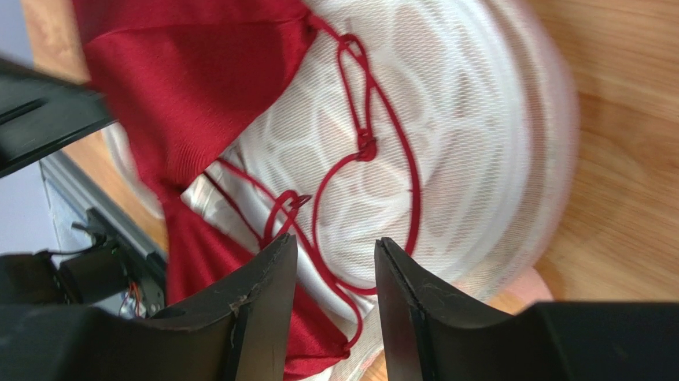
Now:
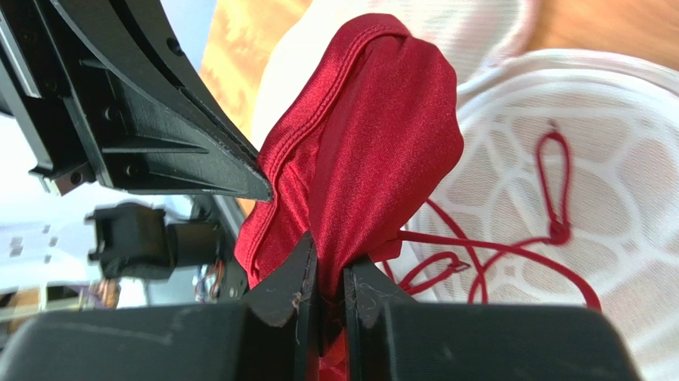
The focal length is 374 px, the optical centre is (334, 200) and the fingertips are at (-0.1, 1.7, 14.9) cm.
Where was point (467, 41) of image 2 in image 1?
out of view
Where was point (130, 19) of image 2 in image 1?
out of view
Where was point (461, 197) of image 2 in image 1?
[289, 133]
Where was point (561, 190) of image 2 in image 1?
[363, 89]
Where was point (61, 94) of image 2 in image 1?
out of view
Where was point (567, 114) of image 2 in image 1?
[334, 7]
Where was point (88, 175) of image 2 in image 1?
out of view
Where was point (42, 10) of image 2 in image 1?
out of view
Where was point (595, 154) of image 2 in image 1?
[374, 41]
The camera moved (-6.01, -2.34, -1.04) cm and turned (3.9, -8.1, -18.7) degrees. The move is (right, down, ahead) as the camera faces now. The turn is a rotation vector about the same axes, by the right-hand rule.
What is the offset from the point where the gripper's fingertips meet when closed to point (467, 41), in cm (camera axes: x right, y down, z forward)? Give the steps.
Same point in image 1: out of view, so can't triangulate
Depth by eye ≈ 23.1 cm
Right of the camera = (x - centre x) * depth / focal length = (467 - 334) * 23.1 / 374 = 8.2 cm
Down from the camera = (y - centre y) * depth / focal length = (41 - 200) * 23.1 / 374 = -9.8 cm
From the fingertips = (right, down, depth) - fingertips = (8.2, -9.8, 23.1) - (-0.1, 1.7, 14.9) = (8.3, -11.5, 8.2) cm
Between the fingers? no
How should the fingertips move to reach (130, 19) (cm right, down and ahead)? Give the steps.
Same point in image 1: out of view, so can't triangulate
Depth by eye ≈ 15.7 cm
Right of the camera ≈ -8.7 cm
Down from the camera ≈ -7.7 cm
From the fingertips = (right, down, depth) - fingertips = (-8.7, -7.7, 15.7) - (-0.1, 1.7, 14.9) = (-8.6, -9.4, 0.8) cm
Between the fingers? no
